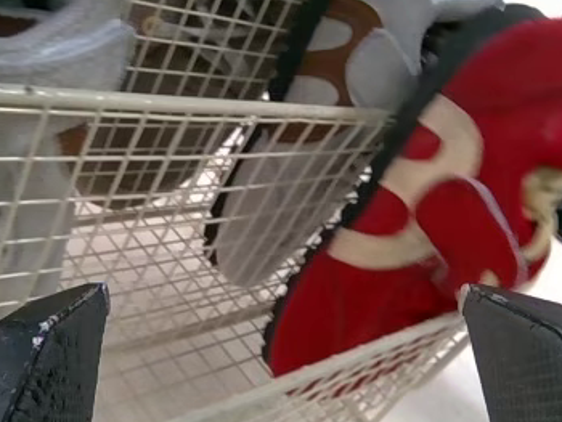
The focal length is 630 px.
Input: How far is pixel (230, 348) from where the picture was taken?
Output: approx. 31.0 cm
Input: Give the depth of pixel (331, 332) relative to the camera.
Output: approx. 25.5 cm
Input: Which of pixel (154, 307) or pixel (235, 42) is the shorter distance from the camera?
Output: pixel (235, 42)
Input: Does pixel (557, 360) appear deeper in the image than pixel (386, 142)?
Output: nope
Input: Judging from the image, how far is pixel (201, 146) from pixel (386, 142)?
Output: approx. 7.0 cm
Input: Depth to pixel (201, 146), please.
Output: approx. 24.6 cm
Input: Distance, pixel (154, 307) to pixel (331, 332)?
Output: approx. 9.6 cm
